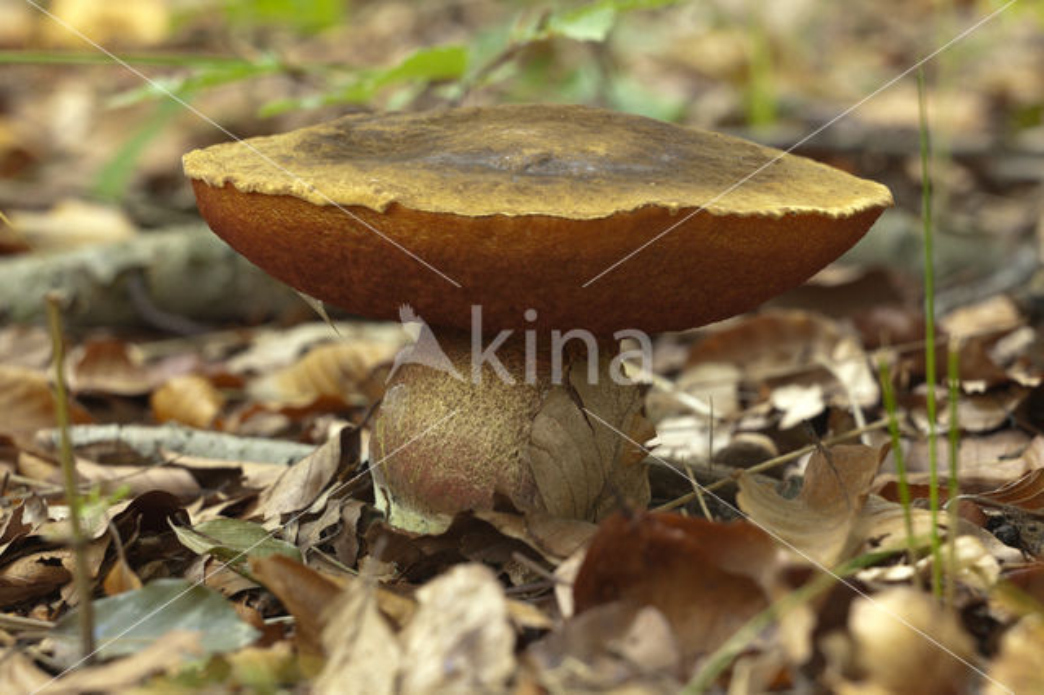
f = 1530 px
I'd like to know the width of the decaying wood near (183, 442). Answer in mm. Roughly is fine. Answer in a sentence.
Side to side, the width of the decaying wood near (183, 442) is about 7 mm.
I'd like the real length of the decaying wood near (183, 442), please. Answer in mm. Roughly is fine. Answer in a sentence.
The longest side of the decaying wood near (183, 442) is approximately 74 mm.
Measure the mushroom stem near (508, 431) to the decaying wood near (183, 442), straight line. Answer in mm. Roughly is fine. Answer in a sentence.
The Euclidean distance from the mushroom stem near (508, 431) to the decaying wood near (183, 442) measures 122 mm.
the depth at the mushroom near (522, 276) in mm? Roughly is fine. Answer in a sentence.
The mushroom near (522, 276) is at a depth of 296 mm.
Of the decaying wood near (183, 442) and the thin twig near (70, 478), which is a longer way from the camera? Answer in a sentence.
Depth comparison of the decaying wood near (183, 442) and the thin twig near (70, 478): the farther is the decaying wood.
